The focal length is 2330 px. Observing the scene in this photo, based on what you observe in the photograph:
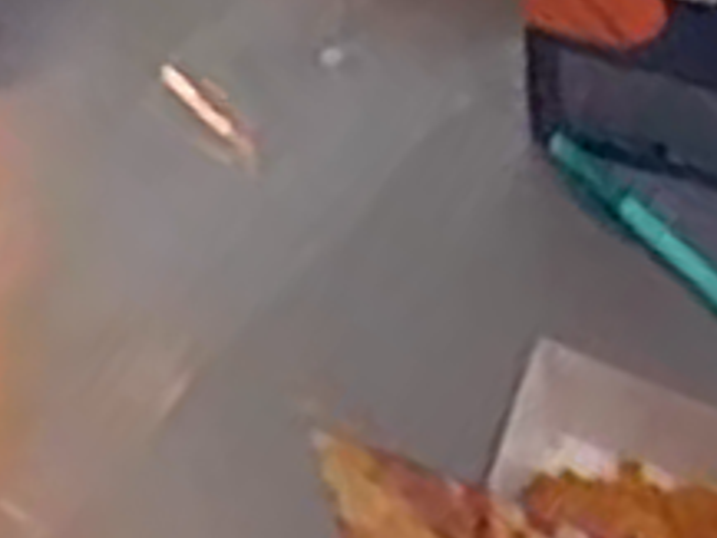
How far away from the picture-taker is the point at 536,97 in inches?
30.88

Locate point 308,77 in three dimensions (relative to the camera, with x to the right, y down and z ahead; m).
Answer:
(-0.017, -0.067, 0.827)

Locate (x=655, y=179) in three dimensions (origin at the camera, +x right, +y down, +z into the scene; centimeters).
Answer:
(10.0, -3.0, 78.3)

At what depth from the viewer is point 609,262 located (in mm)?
764

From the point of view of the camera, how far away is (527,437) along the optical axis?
0.705 metres

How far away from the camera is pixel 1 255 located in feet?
2.643

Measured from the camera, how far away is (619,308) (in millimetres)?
758

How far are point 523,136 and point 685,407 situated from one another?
14.5 centimetres

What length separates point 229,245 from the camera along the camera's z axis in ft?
2.627

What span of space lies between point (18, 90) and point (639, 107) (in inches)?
9.07

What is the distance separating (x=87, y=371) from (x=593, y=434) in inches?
7.12

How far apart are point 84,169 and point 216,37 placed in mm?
71

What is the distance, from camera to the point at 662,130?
0.765 metres

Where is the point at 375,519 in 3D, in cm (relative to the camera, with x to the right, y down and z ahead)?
(0.4, 6.2, 57.5)

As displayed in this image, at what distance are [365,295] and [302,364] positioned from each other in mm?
32

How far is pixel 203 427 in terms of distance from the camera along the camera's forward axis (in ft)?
2.502

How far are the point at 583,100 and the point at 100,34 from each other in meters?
0.190

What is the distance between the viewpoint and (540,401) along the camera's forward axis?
698 mm
